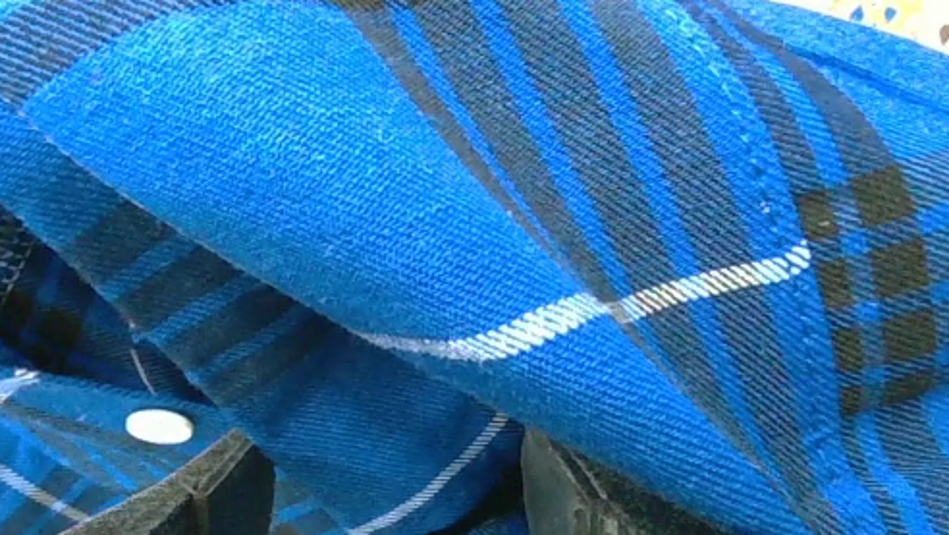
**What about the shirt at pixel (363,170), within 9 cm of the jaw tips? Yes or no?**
Yes

